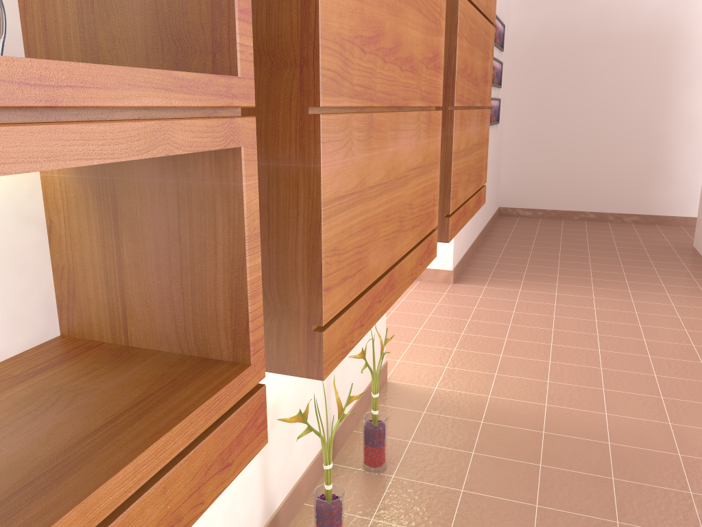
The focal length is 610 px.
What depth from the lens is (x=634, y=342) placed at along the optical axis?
10.8 feet

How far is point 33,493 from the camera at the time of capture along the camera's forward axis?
50 cm

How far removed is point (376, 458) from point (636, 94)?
5.69 meters

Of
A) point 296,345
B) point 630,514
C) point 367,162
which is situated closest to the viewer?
point 296,345

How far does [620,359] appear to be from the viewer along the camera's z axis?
120 inches

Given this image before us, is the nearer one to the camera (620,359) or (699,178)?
(620,359)

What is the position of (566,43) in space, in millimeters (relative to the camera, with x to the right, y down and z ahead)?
(2288, -2331, 6450)

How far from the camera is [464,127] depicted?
209cm

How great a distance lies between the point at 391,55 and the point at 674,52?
6.13 m

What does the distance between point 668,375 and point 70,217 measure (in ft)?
9.42

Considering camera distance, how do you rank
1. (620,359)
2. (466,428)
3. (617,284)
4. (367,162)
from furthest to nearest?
(617,284) → (620,359) → (466,428) → (367,162)

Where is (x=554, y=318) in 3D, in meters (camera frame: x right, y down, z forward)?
(1.22, 0.33, 3.66)

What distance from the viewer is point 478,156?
2486 millimetres

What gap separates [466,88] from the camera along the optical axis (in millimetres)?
2067

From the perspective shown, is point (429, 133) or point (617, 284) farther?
point (617, 284)

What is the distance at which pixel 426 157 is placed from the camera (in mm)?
1575

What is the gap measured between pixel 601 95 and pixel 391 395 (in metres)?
5.10

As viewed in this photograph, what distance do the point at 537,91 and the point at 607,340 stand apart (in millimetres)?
4099

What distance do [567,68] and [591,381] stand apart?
4.68 meters

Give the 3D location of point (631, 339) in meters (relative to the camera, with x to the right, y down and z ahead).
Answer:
(1.54, 0.41, 3.33)

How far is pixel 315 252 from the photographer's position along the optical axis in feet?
3.11

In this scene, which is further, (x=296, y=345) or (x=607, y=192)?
(x=607, y=192)

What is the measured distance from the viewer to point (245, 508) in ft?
5.20
